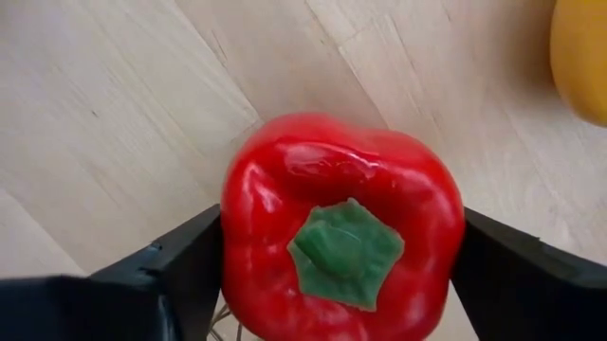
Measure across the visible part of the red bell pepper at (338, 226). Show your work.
Actual size ≈ 6.6 cm
Opposite edges: (222, 226), (463, 226)
Size in the image = 463 - 222 = 241 px
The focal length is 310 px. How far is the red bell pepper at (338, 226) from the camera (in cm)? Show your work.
Distance = focal length * actual size / size in the image = 310 * 6.6 / 241 = 8.5 cm
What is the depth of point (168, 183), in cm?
16.1
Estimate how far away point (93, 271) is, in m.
0.179
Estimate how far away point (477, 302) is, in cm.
8.2
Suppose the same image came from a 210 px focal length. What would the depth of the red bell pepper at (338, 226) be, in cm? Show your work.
Distance = focal length * actual size / size in the image = 210 * 6.6 / 241 = 5.8 cm
